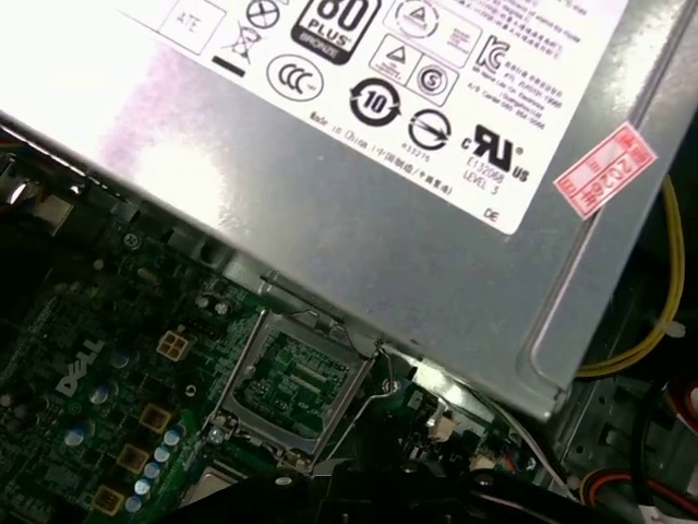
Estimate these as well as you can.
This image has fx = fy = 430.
1. Report the depth value at the surface at (x=692, y=206).
1. 0.32 m 2. 0.16 m
2
2. Verify: the surface at (x=163, y=428) has smaller depth from the camera than the surface at (x=539, y=389).
1. Yes 2. No
2
3. Along the viewing direction, how far away is the surface at (x=495, y=200)?
1. 0.06 m 2. 0.19 m 3. 0.10 m 4. 0.33 m
1
4. What's the camera's distance to the surface at (x=322, y=419)?
1. 0.19 m 2. 0.39 m 3. 0.09 m
1
5. Is the surface at (x=671, y=309) farther from the camera than the surface at (x=526, y=90), or is it the other way around?
1. the surface at (x=526, y=90) 2. the surface at (x=671, y=309)
2
6. Find the distance between the surface at (x=671, y=309) and the surface at (x=526, y=90).
1. 0.22 m 2. 0.12 m
2
